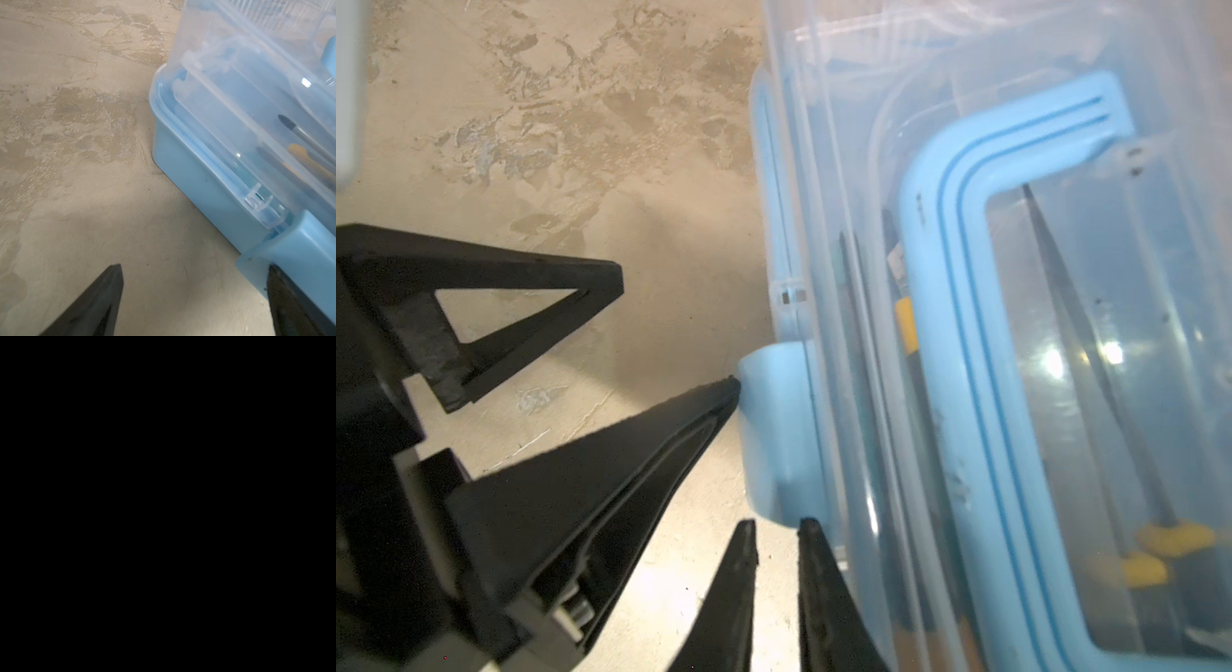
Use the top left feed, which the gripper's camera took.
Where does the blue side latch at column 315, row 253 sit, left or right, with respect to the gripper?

Right

